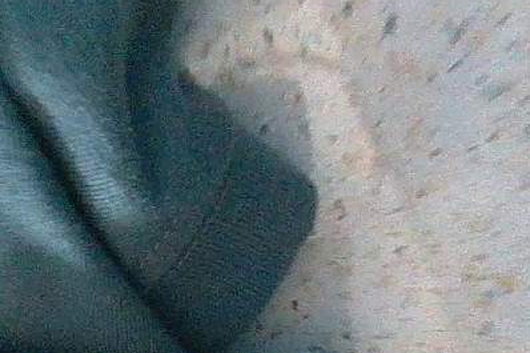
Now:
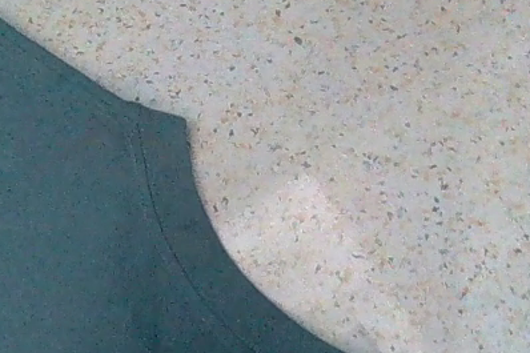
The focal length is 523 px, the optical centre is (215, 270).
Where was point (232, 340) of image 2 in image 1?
out of view
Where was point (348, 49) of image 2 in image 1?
out of view
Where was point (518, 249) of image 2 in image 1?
out of view
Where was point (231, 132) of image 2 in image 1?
[390, 23]
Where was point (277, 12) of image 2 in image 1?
out of view
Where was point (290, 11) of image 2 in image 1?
out of view
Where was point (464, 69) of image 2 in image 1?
out of view
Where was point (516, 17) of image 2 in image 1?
out of view
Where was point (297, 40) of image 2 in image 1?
out of view
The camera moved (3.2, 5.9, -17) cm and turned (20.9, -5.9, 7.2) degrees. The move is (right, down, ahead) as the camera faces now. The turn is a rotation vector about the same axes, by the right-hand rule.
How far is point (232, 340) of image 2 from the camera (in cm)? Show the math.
Match in image 1: out of view, so can't triangulate
Depth by eye ≈ 26.4 cm
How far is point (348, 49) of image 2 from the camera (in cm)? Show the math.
Match in image 1: out of view, so can't triangulate
Depth by eye ≈ 27.4 cm
